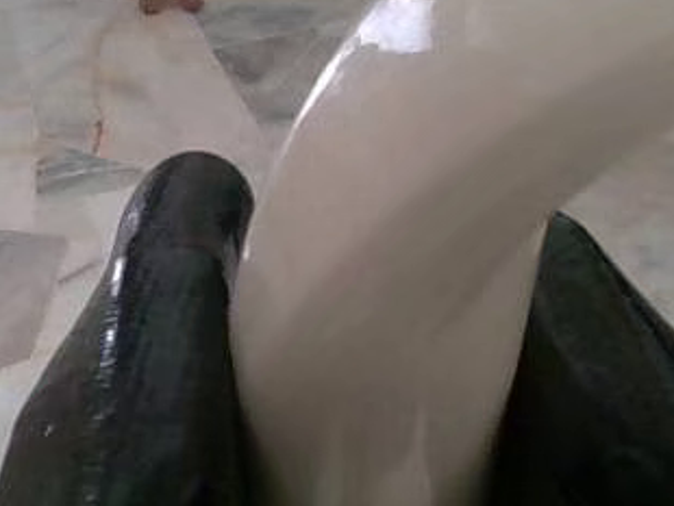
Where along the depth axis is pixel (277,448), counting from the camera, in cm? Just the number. 6.5
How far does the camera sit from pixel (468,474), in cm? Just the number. 6.9
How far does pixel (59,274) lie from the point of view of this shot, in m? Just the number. 1.051
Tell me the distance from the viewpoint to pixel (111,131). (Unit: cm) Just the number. 125.5
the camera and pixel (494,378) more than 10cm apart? no
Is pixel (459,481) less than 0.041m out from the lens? no
